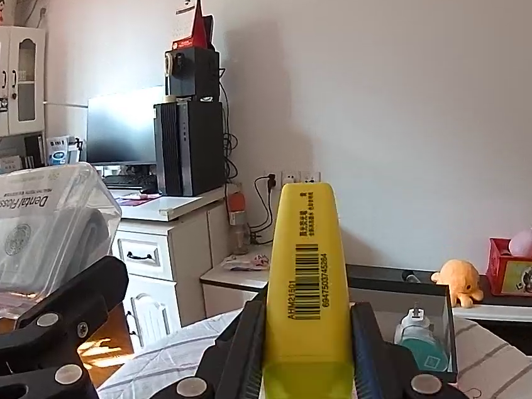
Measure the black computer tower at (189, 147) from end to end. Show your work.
Physical size ≈ 35.7 cm
Endpoints: (187, 100), (192, 196)
Apparent size = sqrt((192 - 187)^2 + (196 - 100)^2) = 96 px
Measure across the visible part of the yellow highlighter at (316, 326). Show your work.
Physical size ≈ 2.3 cm
Endpoints: (265, 326), (349, 326)
Apparent size = 349 - 265 = 84 px
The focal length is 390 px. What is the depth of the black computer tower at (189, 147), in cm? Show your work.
Distance = focal length * physical size / apparent size = 390 * 35.7 / 96 = 145.0 cm
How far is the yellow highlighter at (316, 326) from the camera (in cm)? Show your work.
Distance = focal length * physical size / apparent size = 390 * 2.3 / 84 = 10.7 cm
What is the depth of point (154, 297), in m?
1.31
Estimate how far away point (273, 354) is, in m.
0.10
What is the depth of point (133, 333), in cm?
140.1
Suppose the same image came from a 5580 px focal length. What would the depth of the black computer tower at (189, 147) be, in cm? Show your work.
Distance = focal length * physical size / apparent size = 5580 * 35.7 / 96 = 2075.1 cm
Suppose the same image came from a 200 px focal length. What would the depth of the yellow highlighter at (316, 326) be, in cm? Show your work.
Distance = focal length * physical size / apparent size = 200 * 2.3 / 84 = 5.5 cm
